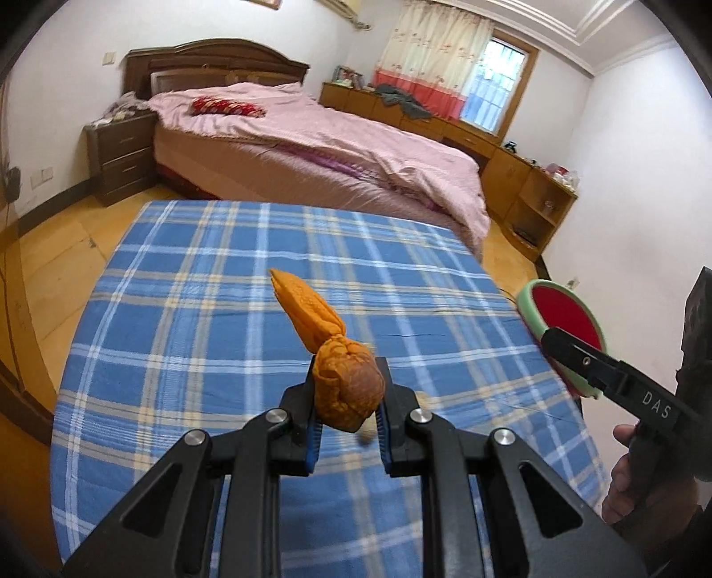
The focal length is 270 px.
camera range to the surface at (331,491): 15.0 cm
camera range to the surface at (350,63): 276.7 cm
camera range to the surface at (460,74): 229.5 cm
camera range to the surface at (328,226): 39.8 cm
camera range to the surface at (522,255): 225.7 cm
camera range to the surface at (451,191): 83.0 cm
